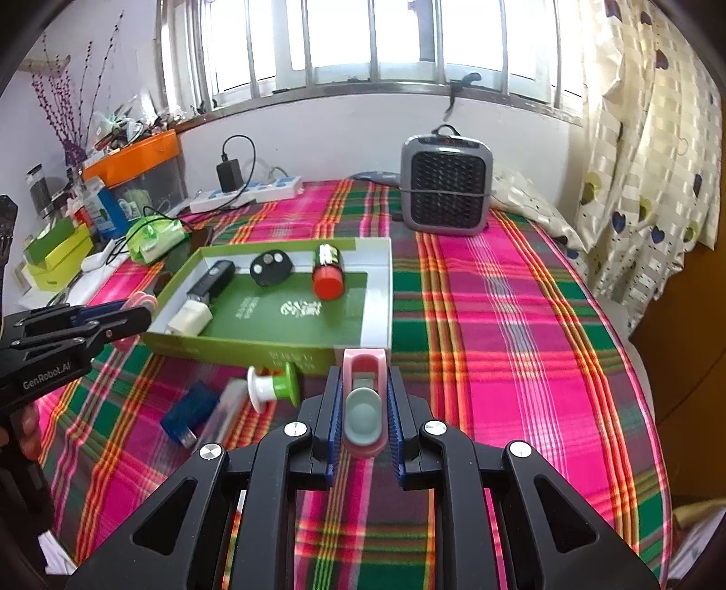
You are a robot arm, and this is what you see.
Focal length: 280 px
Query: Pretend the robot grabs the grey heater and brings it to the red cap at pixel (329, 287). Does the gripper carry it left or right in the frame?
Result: left
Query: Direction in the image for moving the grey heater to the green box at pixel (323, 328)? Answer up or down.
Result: down
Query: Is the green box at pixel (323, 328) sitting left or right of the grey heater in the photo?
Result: left
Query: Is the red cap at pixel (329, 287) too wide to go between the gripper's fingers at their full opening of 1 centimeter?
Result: yes
